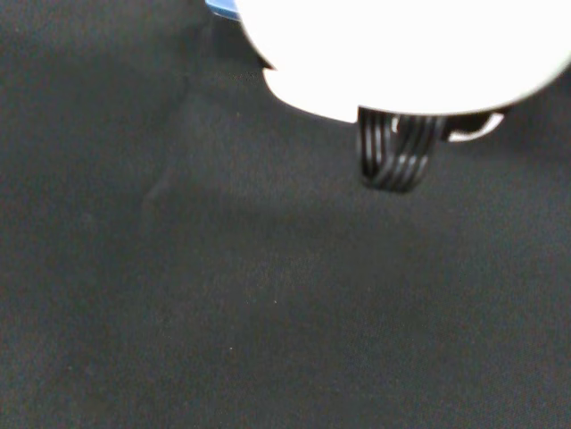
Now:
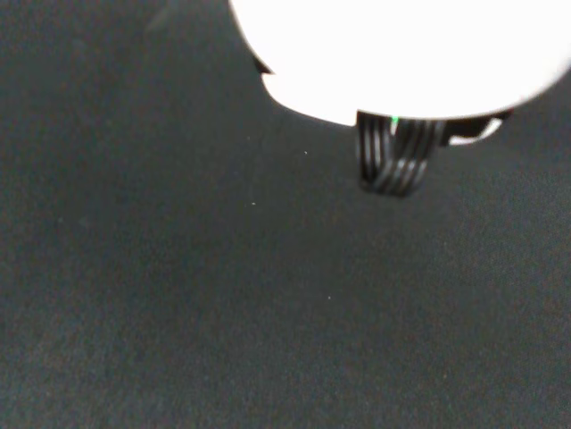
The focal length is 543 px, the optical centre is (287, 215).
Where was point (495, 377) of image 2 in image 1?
out of view
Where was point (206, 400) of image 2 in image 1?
out of view
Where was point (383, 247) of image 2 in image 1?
[347, 391]
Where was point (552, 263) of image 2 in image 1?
[495, 405]
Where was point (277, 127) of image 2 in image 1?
[257, 284]
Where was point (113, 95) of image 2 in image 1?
[122, 259]
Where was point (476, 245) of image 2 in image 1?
[428, 389]
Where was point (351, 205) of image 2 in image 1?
[320, 352]
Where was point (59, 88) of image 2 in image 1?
[78, 254]
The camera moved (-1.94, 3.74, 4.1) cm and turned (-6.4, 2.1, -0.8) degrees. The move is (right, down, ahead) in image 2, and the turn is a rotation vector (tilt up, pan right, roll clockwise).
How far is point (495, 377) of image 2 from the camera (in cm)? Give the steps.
Match in image 1: out of view, so can't triangulate
Depth: about 19.3 cm
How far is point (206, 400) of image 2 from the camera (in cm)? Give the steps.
Match in image 1: out of view, so can't triangulate
Depth: about 18.8 cm
